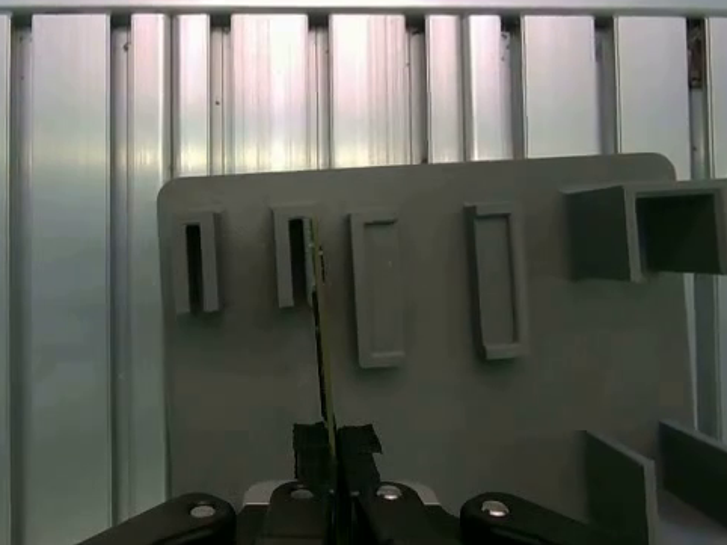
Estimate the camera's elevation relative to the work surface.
9.5 in

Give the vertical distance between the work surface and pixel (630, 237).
1.8 in

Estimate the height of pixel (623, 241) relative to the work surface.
1.7 in

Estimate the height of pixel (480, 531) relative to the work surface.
5.2 in

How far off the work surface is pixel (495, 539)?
5.3 in

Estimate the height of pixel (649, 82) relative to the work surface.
0.0 in

